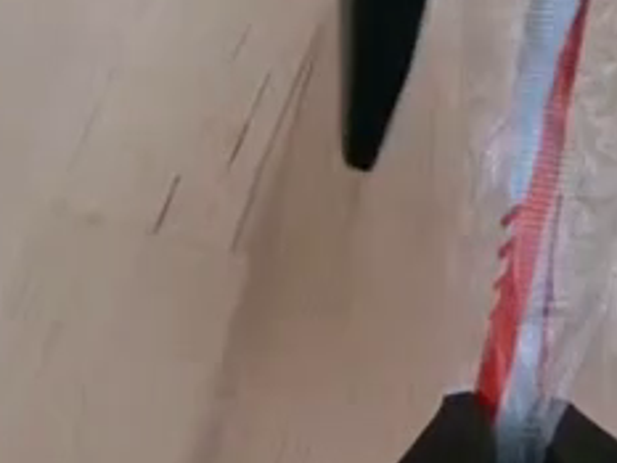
**Question:** How far does the camera sit from the point at [419, 395]?
**Answer:** about 18.0 centimetres

**Question:** Is the point at [88, 459] nearer than 6.8 centimetres to the camera or not? Reply YES or NO.
**Answer:** NO

**Question:** How far is the point at [403, 207] from me, looking through this camera?
**Answer:** about 19.9 centimetres

**Question:** Estimate the distance between the camera and the point at [75, 244].
**Answer:** about 18.9 centimetres

**Question:** What is the distance between the camera and the point at [133, 234]?
**Answer:** about 19.1 centimetres

**Question:** Work out how far the point at [379, 199] is from the camera's viewpoint.
**Answer:** about 19.9 centimetres

**Question:** i need the depth for the point at [27, 197]
**Answer:** about 19.3 centimetres

**Question:** If I drew a straight line from the point at [88, 459] to the point at [419, 395], how long would it be?
**Answer:** about 6.7 centimetres

